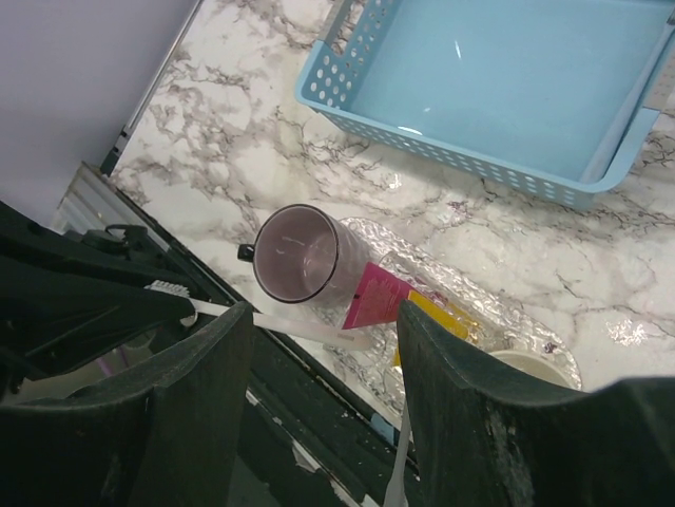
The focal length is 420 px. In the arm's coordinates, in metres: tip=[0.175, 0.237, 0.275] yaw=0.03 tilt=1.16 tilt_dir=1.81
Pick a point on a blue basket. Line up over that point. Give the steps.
Blue basket: pixel (538, 97)
Spot straight below the gripper: (462, 339)
Error right in the picture ~ 0.090 m
Error up in the picture ~ 0.217 m
Picture right, in the arm's axes = (cos(yaw), sin(yaw)) = (cos(0.03), sin(0.03)) = (1.000, 0.030)
Picture up, in the arm's axes = (-sin(yaw), cos(yaw)) = (-0.030, 1.000)
Move = error right * picture right + error up * picture up = 0.090 * (1.000, 0.030) + 0.217 * (-0.030, 1.000) = (0.083, 0.220) m
New position = tip + move = (0.175, 0.237) + (0.083, 0.220) = (0.258, 0.457) m
Distance to move = sqrt(0.083**2 + 0.220**2) = 0.235 m
Lined up already (within 0.02 m)? 0.235 >= 0.02, so no
